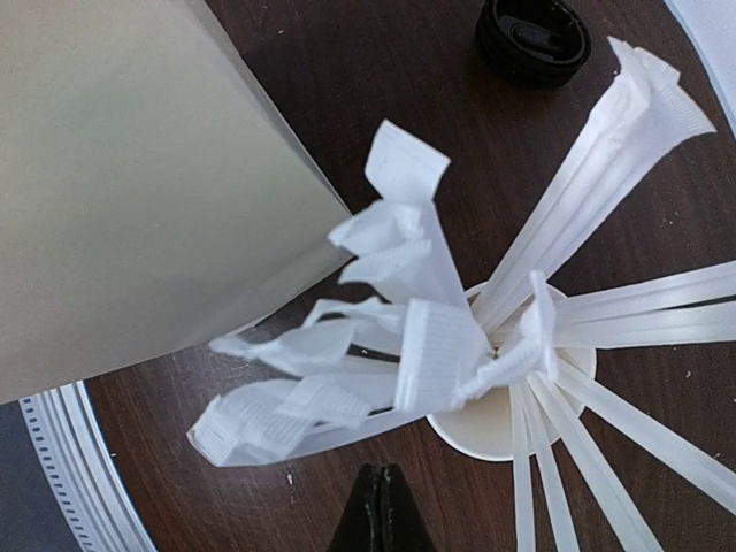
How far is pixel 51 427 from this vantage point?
0.29 meters

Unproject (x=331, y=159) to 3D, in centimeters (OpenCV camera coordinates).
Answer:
(-3.2, -8.7, 28.8)

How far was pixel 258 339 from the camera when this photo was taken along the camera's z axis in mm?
286

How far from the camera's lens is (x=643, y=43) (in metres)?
0.28

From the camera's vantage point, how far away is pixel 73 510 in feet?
0.95

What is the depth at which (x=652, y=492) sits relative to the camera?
0.856ft

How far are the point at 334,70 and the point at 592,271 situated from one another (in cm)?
26.3

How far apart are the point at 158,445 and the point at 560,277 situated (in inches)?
14.44

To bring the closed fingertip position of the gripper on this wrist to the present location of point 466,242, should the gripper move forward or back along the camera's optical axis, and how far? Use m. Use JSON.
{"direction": "forward", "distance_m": 0.188}

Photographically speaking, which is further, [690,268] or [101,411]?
[101,411]

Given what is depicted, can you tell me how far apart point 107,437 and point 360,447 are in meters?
0.25

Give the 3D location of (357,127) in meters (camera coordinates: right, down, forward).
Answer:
(-0.013, -0.113, 0.288)

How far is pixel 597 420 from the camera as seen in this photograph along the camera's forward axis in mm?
268

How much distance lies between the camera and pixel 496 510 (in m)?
0.27

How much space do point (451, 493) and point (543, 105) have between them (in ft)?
1.06

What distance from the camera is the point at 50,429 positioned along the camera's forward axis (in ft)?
0.97

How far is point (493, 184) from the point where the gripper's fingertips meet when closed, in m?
0.24

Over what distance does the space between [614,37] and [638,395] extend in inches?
13.03

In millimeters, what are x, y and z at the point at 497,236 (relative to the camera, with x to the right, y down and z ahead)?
(92, -27, 279)

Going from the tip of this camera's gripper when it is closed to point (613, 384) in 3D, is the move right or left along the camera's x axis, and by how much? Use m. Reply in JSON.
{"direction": "right", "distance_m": 0.194}

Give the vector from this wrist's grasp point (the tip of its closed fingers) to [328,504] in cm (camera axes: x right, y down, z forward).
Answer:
(-3.8, 13.3, 18.6)

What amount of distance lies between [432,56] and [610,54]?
0.567 ft

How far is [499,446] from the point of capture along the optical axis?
170mm

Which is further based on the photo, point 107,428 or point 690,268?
point 107,428
